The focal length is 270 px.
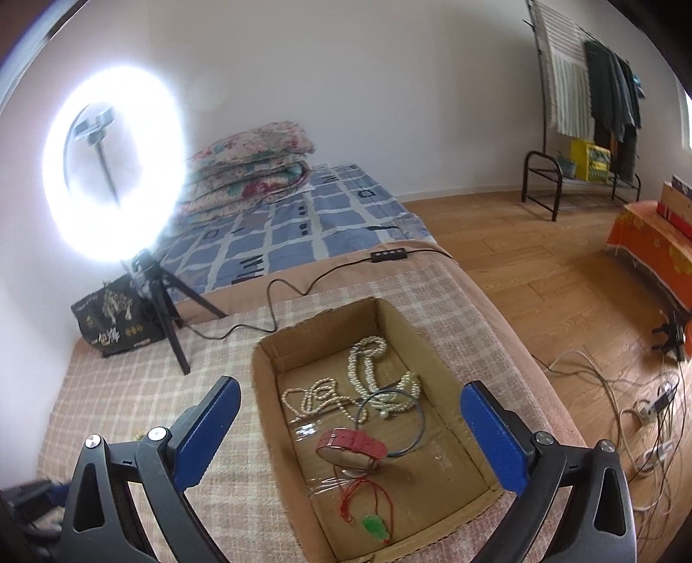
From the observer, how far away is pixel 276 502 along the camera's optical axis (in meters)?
0.20

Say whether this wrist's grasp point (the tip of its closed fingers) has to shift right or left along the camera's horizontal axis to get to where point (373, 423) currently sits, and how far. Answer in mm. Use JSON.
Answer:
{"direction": "right", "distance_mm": 26}

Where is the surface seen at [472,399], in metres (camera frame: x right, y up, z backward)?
(0.047, -0.037, -0.089)

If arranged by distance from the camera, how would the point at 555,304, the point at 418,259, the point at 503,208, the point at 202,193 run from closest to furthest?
1. the point at 418,259
2. the point at 555,304
3. the point at 202,193
4. the point at 503,208

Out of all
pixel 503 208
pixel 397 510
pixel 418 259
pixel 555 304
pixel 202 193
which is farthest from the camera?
pixel 503 208

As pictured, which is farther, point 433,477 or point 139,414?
point 139,414

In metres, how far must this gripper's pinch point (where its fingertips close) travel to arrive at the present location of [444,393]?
0.15

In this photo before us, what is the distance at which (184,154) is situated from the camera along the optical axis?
114.2 centimetres

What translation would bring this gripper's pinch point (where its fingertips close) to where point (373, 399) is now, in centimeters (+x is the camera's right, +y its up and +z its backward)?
(2.6, -7.1, -14.8)

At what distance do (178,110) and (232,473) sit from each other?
167.0 centimetres

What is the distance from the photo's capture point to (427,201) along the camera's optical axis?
156.6cm

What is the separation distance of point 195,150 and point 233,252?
994mm

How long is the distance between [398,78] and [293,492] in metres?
1.71

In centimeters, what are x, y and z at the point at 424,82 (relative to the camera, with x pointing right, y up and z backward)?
(44.0, 126.6, -111.0)

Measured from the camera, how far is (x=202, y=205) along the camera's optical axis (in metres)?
0.93

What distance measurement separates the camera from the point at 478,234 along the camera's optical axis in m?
1.17

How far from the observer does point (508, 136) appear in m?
1.33

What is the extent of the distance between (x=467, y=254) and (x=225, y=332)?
3.272 feet

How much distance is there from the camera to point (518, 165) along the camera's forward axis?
4.851ft

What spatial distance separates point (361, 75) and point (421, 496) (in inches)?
65.41

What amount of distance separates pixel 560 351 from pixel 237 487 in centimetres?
85.4

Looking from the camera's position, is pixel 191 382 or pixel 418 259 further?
pixel 418 259

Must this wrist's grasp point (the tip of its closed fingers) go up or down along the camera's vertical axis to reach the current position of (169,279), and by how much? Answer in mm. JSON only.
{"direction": "up", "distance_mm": 70}

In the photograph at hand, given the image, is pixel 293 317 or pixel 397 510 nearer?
pixel 397 510

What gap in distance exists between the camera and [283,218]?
2.730ft

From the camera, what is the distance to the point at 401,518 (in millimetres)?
176

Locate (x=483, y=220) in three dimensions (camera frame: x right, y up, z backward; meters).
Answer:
(0.741, 0.438, -1.275)
